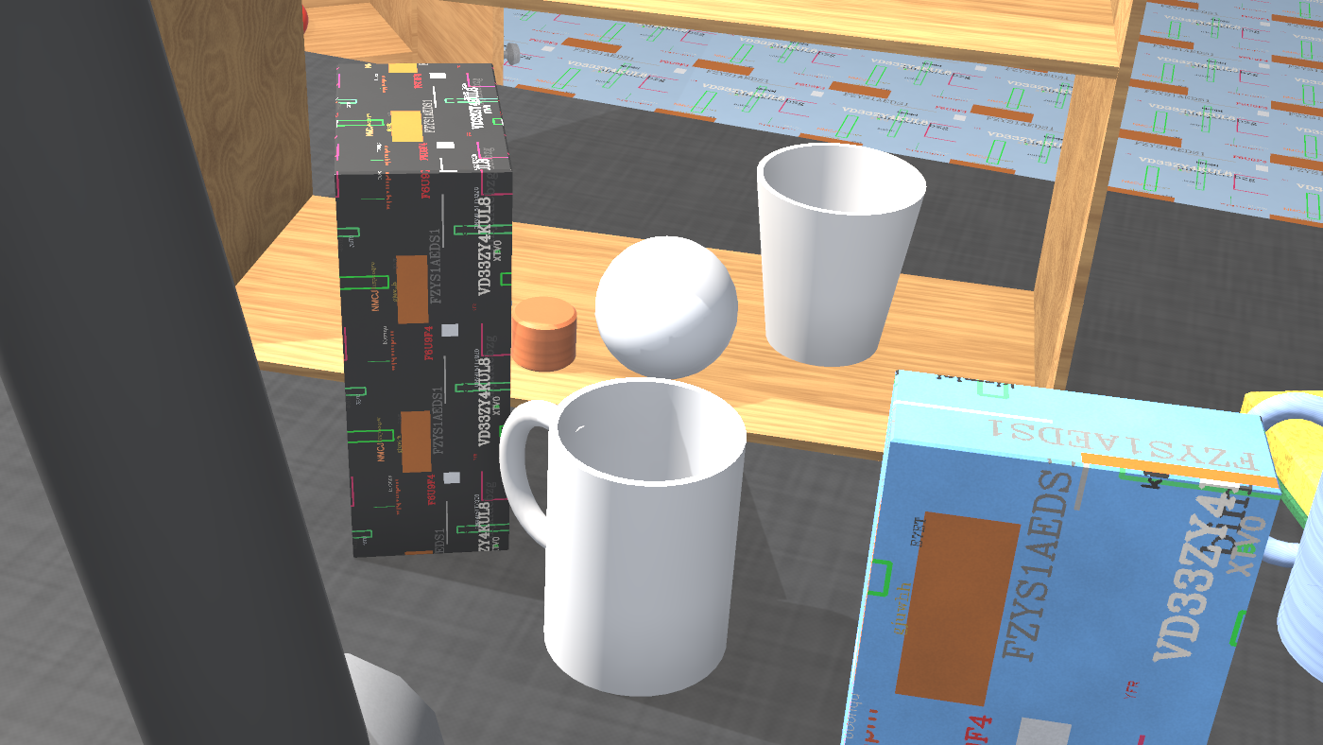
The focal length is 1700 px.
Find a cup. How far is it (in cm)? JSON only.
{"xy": [833, 251], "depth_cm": 78.0}
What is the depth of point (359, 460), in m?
0.66
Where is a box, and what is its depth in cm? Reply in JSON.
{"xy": [424, 303], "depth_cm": 62.8}
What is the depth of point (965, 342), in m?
0.85
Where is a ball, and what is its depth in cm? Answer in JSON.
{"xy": [666, 307], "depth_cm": 76.2}
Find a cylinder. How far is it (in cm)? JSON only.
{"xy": [543, 334], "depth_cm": 79.2}
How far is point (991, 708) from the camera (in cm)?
49.6
